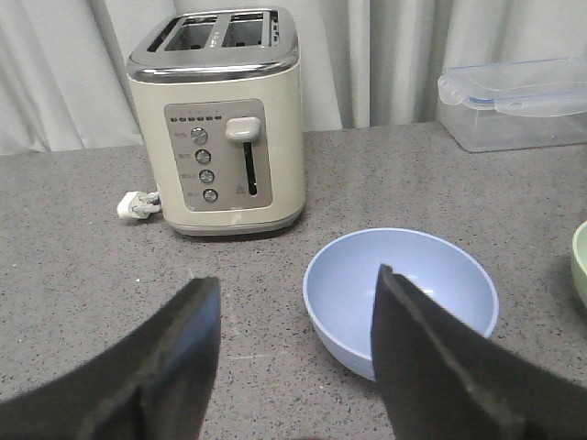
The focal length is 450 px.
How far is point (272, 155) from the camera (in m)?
0.407
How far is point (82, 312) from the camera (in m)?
0.395
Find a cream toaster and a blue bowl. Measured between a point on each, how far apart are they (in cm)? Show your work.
Cream toaster: at (215, 75), depth: about 36.1 cm
Blue bowl: at (341, 274), depth: about 37.2 cm
Gap across the image: about 19.1 cm
Depth gap = 37.2 - 36.1 = 1.1 cm
Total distance = sqrt(gap across the image^2 + depth gap^2) = sqrt(19.1^2 + 1.1^2) = 19.1 cm
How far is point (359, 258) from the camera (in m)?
0.379
